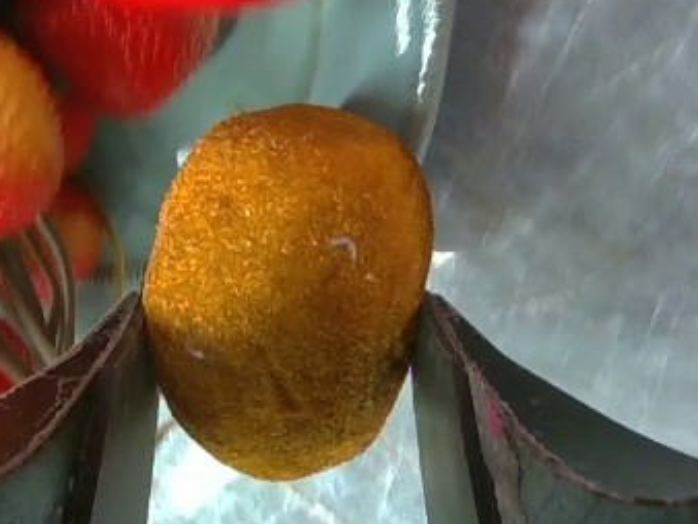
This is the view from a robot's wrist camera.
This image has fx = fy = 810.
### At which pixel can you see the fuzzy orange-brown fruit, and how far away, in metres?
286,285, 0.123 m

